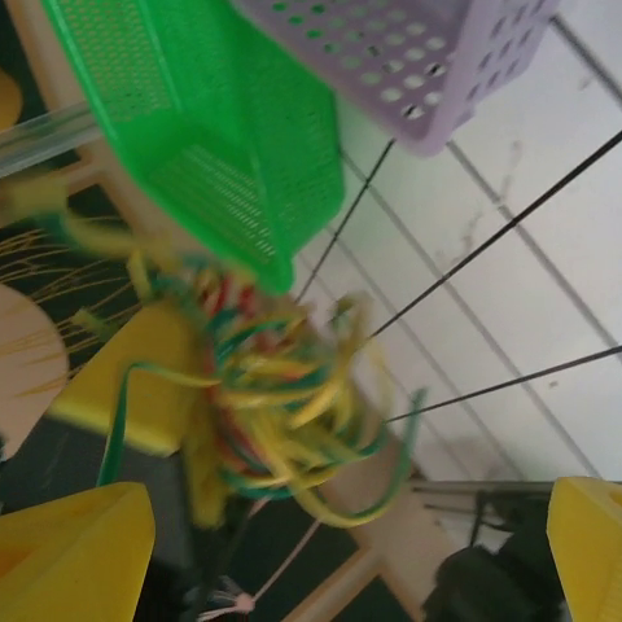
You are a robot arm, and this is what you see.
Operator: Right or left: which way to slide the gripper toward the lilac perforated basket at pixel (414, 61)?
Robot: Right.
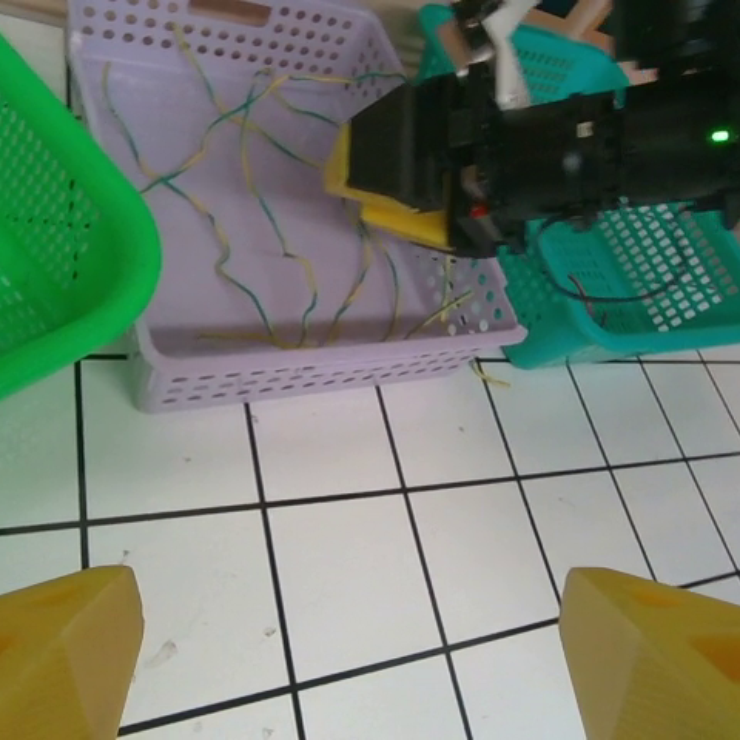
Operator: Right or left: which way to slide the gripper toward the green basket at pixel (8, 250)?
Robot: Left.
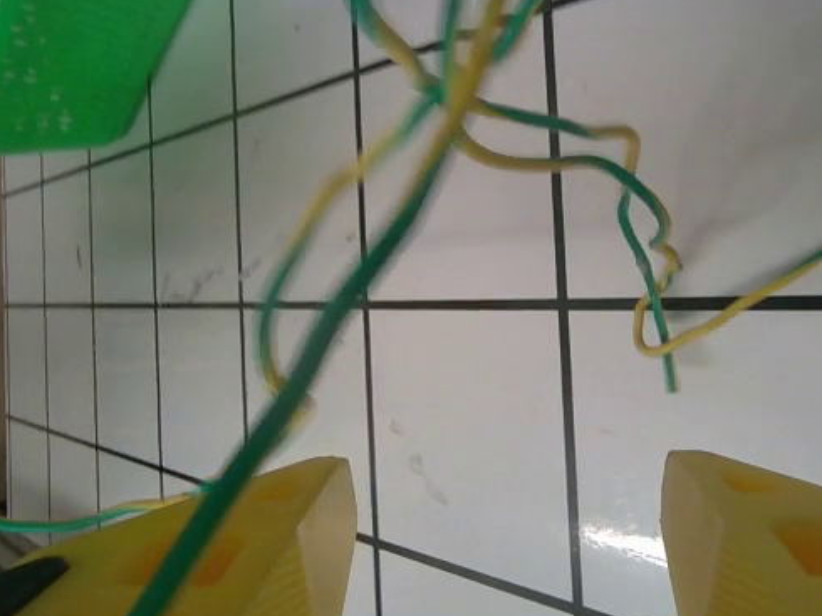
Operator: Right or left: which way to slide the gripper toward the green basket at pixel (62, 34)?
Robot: Left.
